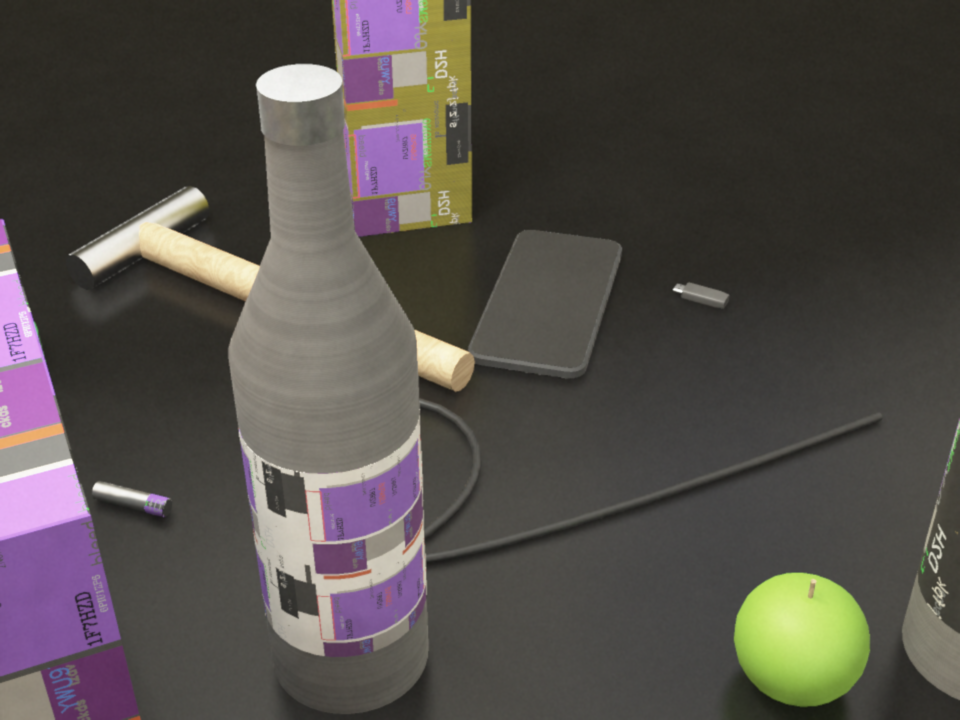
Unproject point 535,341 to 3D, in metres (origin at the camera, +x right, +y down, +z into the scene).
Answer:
(0.035, -0.012, 0.844)

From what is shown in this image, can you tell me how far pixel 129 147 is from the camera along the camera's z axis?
3.500ft

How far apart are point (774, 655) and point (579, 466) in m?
0.193

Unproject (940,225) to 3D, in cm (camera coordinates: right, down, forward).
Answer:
(33.3, -9.7, 97.0)

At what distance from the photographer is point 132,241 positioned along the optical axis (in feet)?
3.004

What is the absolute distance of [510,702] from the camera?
63.0 centimetres

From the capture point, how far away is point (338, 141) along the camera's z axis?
0.481 meters

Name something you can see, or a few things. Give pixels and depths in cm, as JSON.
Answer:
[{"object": "plug", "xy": [702, 295], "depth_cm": 88.7}]

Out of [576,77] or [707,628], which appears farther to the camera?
[576,77]

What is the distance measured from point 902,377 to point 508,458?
25.6 centimetres

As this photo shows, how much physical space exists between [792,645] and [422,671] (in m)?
0.175

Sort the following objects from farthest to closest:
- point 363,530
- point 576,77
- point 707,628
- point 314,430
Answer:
point 576,77 > point 707,628 > point 363,530 > point 314,430

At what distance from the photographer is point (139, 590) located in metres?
0.687

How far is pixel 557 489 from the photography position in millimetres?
747

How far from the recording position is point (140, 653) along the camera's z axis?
0.654m

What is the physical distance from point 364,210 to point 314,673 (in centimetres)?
41.8

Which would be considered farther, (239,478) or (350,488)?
(239,478)

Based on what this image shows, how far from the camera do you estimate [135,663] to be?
0.649 metres
